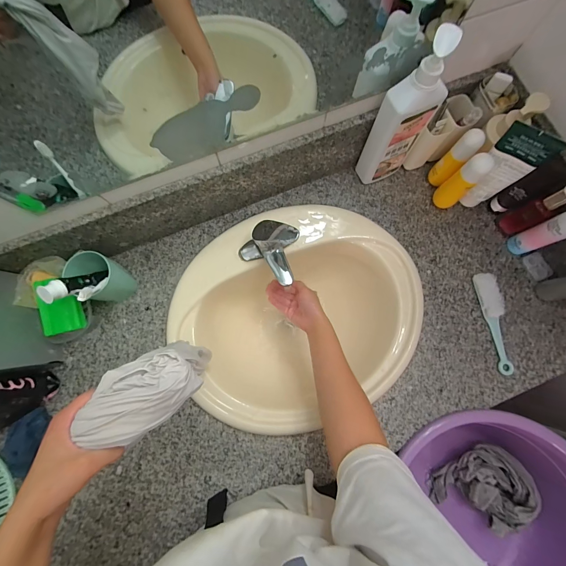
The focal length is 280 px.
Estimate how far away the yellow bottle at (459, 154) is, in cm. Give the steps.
Edge pixels: (482, 131), (430, 184)
Real size parallel to the image plane ≈ 15.5 cm
Size in the image = √((482 − 430)² + (184 − 131)²) = 74 px
Distance from the camera = focal length × real size / size in the image = 280 × 15.5 / 74 = 58.6 cm
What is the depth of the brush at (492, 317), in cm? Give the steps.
Edge pixels: (481, 273), (512, 374)
Real size parallel to the image plane ≈ 21.9 cm
Size in the image = √((512 − 481)² + (374 − 273)²) = 106 px
Distance from the camera = focal length × real size / size in the image = 280 × 21.9 / 106 = 57.8 cm
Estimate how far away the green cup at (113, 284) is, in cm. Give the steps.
Edge pixels: (72, 255), (127, 299)
Real size parallel to the image plane ≈ 13.9 cm
Size in the image = √((127 − 72)² + (299 − 255)²) = 70 px
Distance from the camera = focal length × real size / size in the image = 280 × 13.9 / 70 = 55.6 cm
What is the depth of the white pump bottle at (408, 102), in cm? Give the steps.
Edge pixels: (461, 29), (360, 179)
Real size parallel to the image plane ≈ 33.2 cm
Size in the image = √((461 − 360)² + (179 − 29)²) = 181 px
Distance from the camera = focal length × real size / size in the image = 280 × 33.2 / 181 = 51.4 cm
